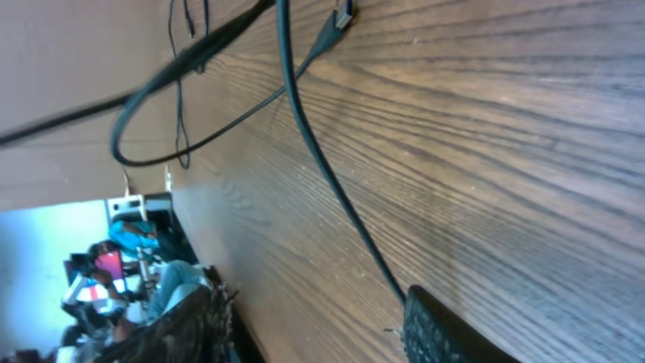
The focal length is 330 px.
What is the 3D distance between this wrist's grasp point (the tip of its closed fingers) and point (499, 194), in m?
0.09

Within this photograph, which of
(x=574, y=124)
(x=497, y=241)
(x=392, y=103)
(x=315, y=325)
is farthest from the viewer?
(x=315, y=325)

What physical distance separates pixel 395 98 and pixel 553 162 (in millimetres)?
83

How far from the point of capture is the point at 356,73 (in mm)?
199

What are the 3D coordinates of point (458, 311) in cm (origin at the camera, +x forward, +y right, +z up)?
(15.9, 6.8, -6.4)

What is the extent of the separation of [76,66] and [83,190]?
0.30 metres

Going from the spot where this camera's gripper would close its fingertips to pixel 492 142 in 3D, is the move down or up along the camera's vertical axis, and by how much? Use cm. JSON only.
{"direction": "up", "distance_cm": 5.0}

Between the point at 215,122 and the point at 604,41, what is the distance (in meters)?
0.44

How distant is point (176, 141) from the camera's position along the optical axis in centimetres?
73.4

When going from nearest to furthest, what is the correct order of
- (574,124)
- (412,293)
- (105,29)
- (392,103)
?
(412,293) < (574,124) < (392,103) < (105,29)

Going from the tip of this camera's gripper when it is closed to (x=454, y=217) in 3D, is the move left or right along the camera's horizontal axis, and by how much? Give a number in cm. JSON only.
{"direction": "right", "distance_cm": 6.4}

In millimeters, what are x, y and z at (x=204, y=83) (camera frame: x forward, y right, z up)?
(491, -175, 145)

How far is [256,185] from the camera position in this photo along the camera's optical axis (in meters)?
0.36

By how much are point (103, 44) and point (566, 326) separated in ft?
3.05

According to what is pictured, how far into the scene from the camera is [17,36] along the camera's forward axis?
0.67 meters

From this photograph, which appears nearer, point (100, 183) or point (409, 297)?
point (409, 297)

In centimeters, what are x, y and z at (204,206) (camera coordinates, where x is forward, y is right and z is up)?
(59.0, -20.9, -4.8)

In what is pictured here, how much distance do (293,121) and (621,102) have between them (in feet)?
0.69

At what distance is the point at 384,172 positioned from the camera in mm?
190

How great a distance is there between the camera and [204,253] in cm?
64.1

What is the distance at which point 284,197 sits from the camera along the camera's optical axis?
306 millimetres

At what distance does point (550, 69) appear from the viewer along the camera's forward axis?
0.373ft

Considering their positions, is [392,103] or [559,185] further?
[392,103]

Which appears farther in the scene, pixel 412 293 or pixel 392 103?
pixel 392 103

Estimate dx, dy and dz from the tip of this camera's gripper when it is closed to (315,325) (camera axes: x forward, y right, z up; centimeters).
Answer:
(19.0, -0.3, -9.2)

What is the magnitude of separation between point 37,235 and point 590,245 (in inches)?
139.12

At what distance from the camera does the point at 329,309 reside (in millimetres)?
263
